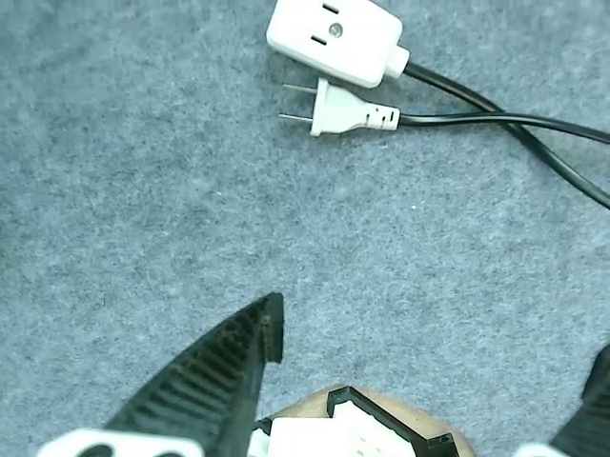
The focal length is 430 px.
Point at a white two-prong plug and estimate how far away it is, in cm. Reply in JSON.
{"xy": [339, 111], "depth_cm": 18.5}
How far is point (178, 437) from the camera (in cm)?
7.7
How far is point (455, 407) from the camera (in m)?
0.243
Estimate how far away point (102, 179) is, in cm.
20.6
